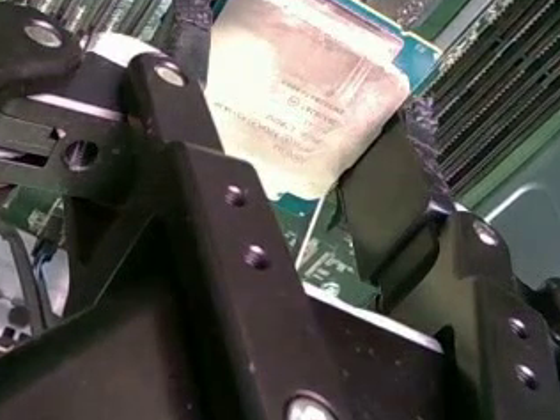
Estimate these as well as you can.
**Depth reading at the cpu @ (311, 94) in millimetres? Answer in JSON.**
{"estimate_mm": 143}

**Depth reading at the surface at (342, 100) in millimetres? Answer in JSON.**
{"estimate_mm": 145}

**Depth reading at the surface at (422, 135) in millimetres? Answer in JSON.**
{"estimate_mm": 146}

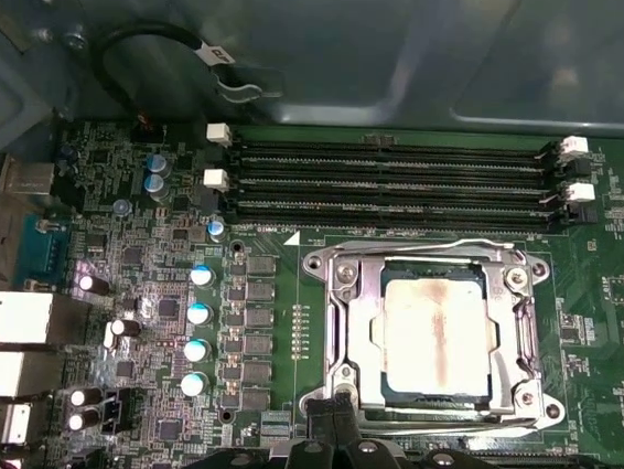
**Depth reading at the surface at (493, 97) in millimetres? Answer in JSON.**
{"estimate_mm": 179}

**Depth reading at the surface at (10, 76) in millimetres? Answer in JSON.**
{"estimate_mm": 124}

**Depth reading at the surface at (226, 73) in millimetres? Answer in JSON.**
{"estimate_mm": 168}

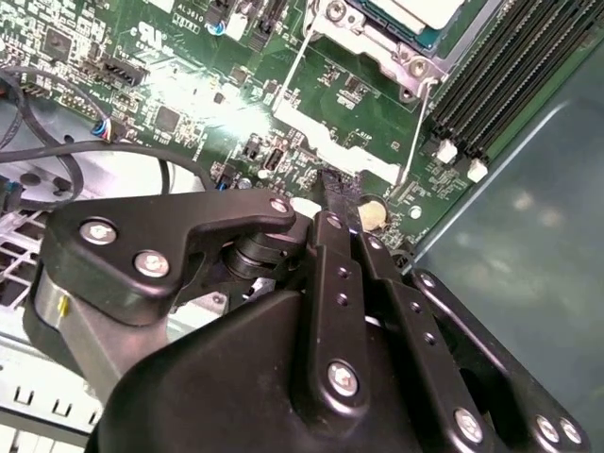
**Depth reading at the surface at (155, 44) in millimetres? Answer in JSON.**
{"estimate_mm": 177}

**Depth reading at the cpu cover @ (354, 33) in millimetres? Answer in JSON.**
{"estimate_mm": 168}

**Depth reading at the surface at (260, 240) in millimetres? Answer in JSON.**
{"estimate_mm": 110}

